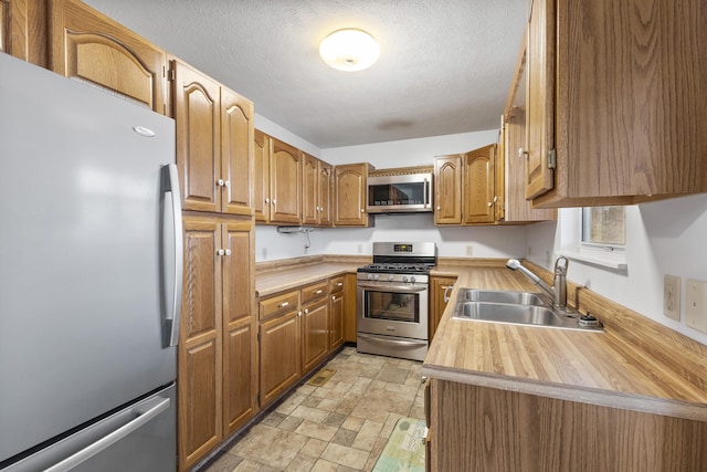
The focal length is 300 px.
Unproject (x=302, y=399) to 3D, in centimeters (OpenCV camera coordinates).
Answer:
(-39, 125, 233)

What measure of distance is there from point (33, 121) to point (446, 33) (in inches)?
75.2

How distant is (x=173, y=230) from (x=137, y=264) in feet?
0.59

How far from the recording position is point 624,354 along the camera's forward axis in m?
0.94

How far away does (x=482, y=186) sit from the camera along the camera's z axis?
122 inches

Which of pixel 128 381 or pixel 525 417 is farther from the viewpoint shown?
pixel 128 381

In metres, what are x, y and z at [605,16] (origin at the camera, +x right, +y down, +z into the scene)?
(0.60, -0.52, 0.73)

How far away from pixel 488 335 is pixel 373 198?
2.56m

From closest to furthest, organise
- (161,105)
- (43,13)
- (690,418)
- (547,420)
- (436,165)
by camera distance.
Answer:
(690,418), (547,420), (43,13), (161,105), (436,165)

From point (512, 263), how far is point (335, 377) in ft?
6.00

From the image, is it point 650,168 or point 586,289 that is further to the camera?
point 586,289

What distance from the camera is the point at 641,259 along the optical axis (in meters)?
1.04

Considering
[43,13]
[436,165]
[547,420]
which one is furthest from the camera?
[436,165]

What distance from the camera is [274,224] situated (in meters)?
3.03

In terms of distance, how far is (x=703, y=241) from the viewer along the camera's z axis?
76cm

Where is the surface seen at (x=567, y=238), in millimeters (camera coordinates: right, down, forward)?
(1300, 13, 1854)

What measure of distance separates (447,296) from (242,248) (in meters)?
1.89

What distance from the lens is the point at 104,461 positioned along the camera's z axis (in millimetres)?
1025

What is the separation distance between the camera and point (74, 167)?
0.95 metres

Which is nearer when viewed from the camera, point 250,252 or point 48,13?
point 48,13

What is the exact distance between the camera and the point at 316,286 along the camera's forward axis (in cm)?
278

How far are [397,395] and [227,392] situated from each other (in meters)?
1.29

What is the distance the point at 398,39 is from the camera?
5.95 ft
